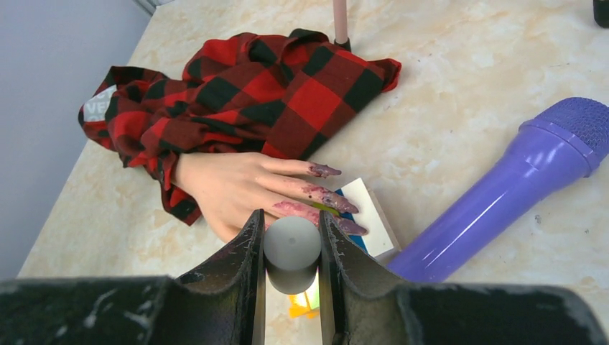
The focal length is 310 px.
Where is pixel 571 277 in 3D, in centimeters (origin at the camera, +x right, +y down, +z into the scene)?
(16.7, 6.4, 19.3)

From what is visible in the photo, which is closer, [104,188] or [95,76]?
[104,188]

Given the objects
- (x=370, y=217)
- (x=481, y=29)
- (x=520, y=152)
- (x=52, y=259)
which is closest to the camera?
(x=520, y=152)

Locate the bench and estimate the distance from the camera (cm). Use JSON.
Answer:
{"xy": [467, 86], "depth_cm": 27.5}

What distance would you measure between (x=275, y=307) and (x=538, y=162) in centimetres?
23.2

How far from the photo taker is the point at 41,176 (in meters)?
0.60

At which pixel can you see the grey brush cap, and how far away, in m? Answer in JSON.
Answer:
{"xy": [292, 248], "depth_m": 0.118}

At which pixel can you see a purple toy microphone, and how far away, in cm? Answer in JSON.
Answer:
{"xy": [517, 195], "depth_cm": 19.3}

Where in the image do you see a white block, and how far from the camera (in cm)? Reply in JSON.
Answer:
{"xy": [369, 208], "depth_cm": 24.0}

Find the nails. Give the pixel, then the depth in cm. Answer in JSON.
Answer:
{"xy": [337, 202], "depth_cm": 24.2}

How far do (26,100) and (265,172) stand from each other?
0.59 m

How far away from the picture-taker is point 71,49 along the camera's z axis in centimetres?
63.2

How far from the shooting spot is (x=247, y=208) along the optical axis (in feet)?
0.85

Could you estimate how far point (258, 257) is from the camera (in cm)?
9.6

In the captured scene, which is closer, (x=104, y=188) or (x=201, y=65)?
(x=201, y=65)

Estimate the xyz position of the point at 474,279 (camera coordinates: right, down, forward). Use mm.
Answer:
(119, 74, 217)

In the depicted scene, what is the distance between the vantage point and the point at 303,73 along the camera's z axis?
308 mm

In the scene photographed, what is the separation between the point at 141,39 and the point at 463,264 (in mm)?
838

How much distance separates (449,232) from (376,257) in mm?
54

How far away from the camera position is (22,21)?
0.57 m

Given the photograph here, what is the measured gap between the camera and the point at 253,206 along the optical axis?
0.846 ft

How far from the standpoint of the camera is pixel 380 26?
1.161 ft

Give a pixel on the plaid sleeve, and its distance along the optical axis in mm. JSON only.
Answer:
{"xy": [238, 94], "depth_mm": 317}
